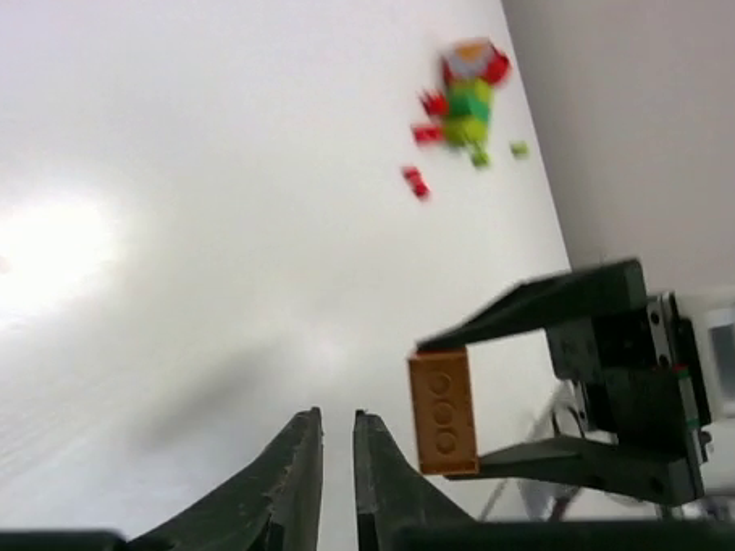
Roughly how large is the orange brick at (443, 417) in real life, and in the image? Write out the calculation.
True size ≈ 6.5 cm
Opposite edges: (437, 352), (449, 475)
Size in pixels = √((449 - 437)² + (475 - 352)²) = 124 px
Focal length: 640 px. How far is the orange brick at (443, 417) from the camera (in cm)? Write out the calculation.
Distance = focal length × true size / size in pixels = 640 × 6.5 / 124 = 33.5 cm
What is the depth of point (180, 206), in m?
0.390
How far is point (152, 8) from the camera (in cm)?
38.6
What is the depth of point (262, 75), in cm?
45.4
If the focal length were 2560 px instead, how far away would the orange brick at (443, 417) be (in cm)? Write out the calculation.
Distance = focal length × true size / size in pixels = 2560 × 6.5 / 124 = 134.2 cm
